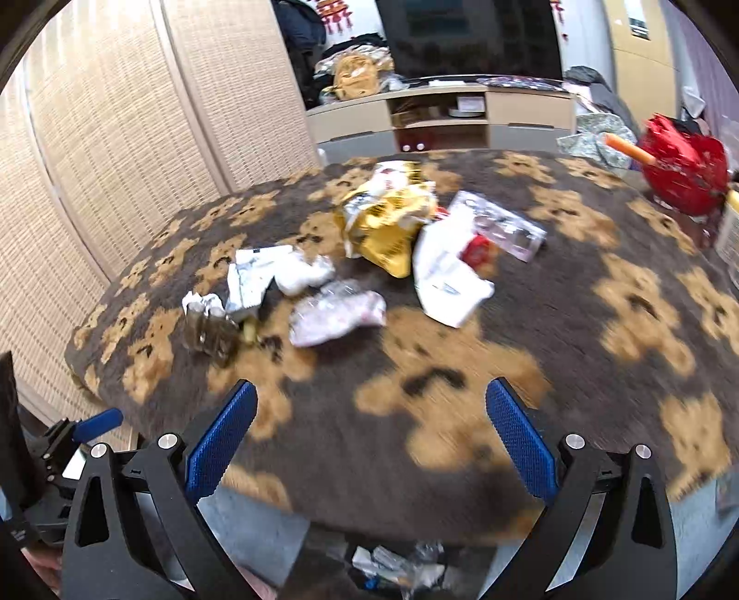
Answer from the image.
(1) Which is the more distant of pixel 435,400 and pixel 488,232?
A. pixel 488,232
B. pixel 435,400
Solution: A
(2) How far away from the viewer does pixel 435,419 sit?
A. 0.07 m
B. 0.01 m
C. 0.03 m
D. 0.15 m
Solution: D
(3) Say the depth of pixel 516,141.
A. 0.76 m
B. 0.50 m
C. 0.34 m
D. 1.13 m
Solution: D
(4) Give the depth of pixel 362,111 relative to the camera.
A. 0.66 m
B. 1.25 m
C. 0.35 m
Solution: B
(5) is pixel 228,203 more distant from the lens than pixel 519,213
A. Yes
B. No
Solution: A
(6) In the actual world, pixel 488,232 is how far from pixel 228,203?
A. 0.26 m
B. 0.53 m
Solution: B
